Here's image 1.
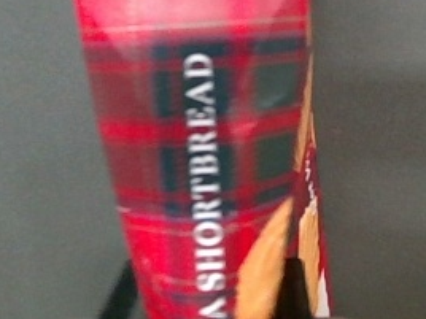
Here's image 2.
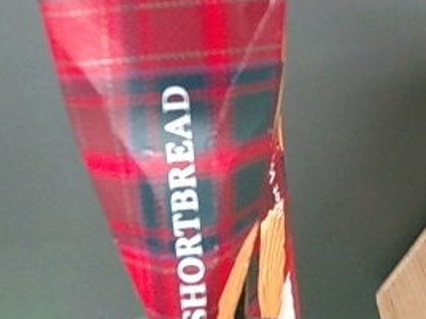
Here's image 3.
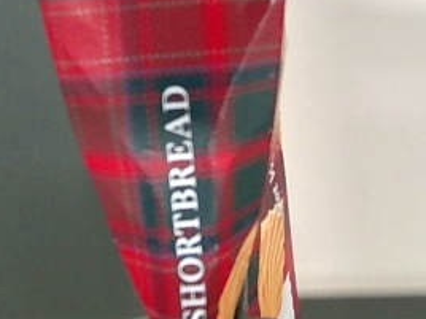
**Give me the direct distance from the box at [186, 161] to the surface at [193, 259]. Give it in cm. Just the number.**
1.8

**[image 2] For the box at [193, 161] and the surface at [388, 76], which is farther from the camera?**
surface at [388, 76]

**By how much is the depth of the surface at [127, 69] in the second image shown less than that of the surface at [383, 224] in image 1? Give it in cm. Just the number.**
12.7

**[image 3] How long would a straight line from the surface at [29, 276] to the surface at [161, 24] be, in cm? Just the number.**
31.6

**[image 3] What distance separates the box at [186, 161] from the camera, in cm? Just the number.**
10.0

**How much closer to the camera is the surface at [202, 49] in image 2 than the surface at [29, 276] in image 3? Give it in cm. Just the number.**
28.6

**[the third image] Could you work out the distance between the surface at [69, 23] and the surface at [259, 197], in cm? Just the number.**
4.4

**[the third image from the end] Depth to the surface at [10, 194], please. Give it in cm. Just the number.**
22.2

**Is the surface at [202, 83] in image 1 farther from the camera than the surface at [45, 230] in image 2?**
no

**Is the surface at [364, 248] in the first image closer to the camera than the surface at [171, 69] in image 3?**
no

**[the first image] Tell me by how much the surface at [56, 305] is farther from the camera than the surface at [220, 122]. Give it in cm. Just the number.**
14.1

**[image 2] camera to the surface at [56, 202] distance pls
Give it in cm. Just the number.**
59.6

